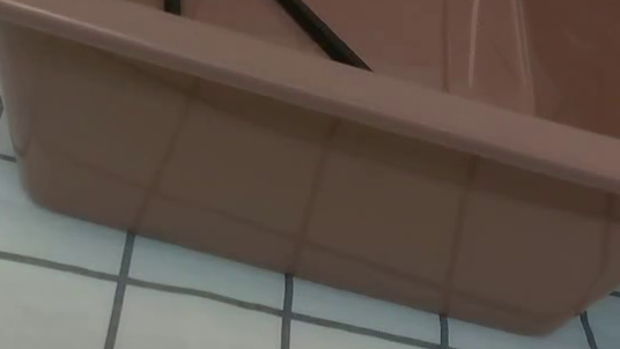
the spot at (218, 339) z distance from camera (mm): 279
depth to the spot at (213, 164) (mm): 263
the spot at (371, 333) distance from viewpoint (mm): 297
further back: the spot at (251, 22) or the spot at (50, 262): spot at (251, 22)
